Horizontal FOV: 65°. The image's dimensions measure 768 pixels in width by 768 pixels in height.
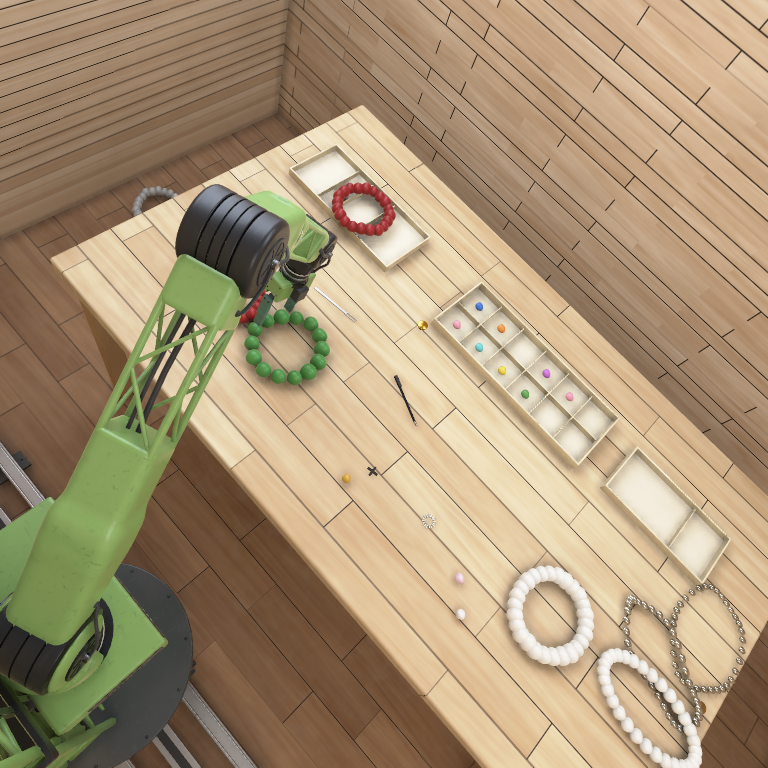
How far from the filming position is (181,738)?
66.72 inches

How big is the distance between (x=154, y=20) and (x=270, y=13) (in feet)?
1.68

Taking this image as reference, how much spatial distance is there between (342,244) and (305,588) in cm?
110.1

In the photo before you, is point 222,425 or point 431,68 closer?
point 222,425

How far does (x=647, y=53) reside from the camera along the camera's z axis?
1.50 m

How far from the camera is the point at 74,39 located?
180.8 cm

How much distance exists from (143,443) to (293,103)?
2.23 m

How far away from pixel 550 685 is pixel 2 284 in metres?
2.15

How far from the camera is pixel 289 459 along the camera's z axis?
134.2cm

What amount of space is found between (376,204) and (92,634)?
126.5cm

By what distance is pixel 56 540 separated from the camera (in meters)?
0.85

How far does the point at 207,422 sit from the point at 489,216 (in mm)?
1366

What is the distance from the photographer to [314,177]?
1.69 metres

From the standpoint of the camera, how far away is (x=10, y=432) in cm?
192.0

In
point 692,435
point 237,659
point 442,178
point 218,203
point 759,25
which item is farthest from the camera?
point 442,178

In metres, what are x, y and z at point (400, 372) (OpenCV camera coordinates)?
(0.042, -0.029, 1.503)

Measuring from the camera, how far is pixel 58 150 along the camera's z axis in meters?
2.07

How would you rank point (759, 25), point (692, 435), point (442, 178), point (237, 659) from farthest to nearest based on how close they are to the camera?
point (442, 178)
point (237, 659)
point (692, 435)
point (759, 25)

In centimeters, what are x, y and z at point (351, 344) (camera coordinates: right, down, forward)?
(-8.2, -10.0, 150.3)

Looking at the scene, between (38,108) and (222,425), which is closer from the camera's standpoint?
(222,425)

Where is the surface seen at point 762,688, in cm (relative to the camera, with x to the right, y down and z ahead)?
(138.2, 111.2, 217.7)

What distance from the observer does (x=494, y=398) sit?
1.54m

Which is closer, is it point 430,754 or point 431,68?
point 430,754
